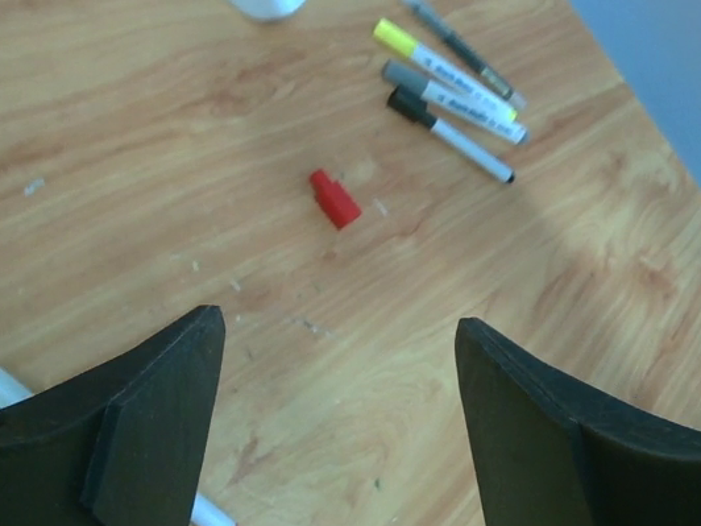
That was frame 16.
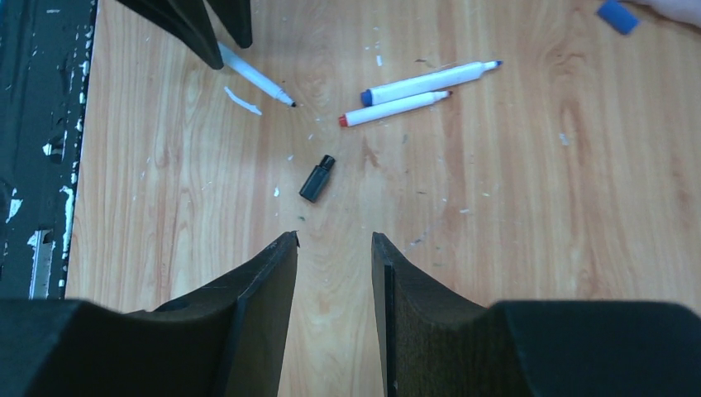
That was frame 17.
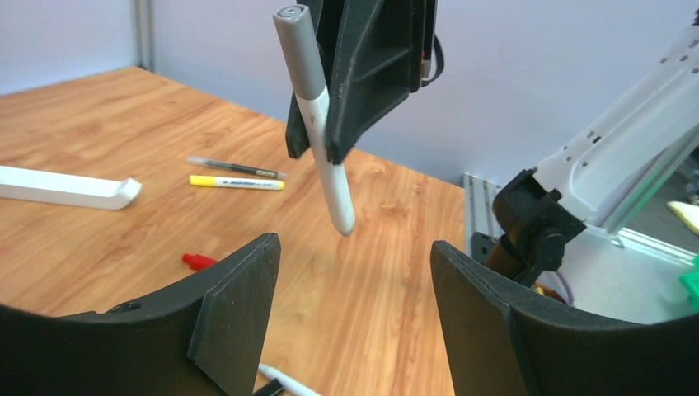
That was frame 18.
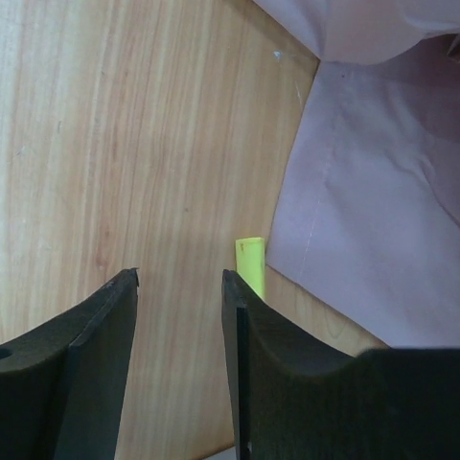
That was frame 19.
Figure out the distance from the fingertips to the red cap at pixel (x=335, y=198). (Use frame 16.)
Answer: ~0.165 m.
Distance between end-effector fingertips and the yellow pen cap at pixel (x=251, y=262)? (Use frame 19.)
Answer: ~0.042 m.
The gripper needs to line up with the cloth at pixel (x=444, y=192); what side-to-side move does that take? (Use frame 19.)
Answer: Right 0.126 m.
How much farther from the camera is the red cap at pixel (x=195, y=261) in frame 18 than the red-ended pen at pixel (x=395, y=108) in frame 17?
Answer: 0.100 m.
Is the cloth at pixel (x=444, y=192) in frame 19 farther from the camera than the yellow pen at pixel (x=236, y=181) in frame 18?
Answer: No.
